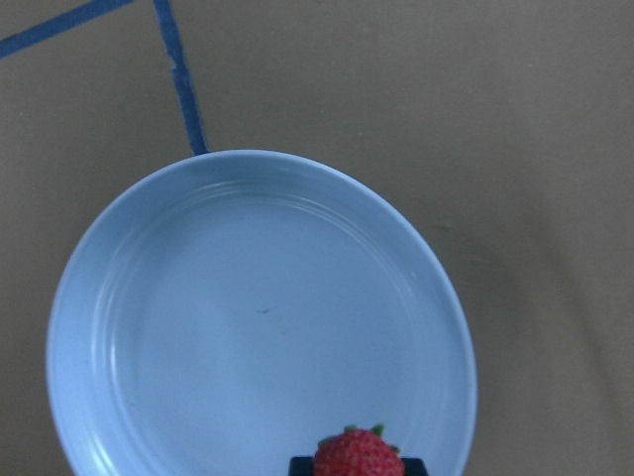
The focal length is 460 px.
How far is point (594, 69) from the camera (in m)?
0.20
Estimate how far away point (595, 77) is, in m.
0.20
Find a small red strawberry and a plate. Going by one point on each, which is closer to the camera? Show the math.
Small red strawberry: at (357, 454), depth ≈ 14.0 cm
Plate: at (248, 328), depth ≈ 22.8 cm
Comparison: 14.0 < 22.8
Closer: small red strawberry
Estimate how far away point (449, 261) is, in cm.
21.1
